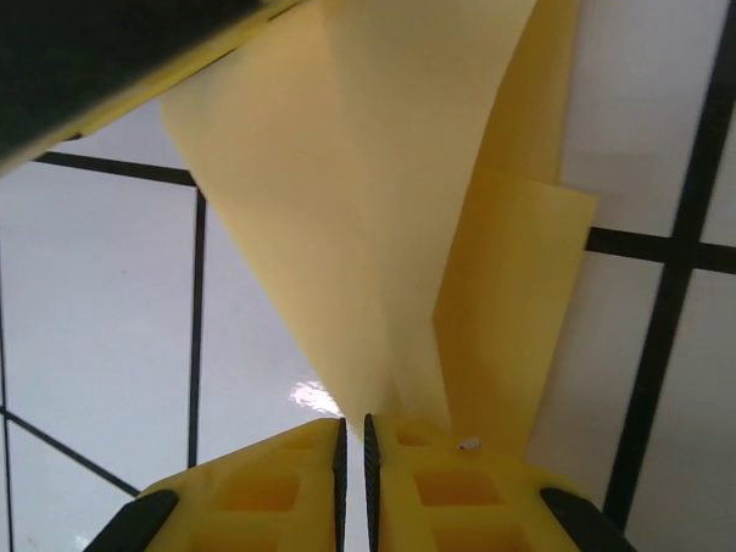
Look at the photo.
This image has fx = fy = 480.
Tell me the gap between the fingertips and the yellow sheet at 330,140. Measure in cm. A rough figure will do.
6
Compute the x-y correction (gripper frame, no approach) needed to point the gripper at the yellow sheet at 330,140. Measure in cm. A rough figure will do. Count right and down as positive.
-1, -5
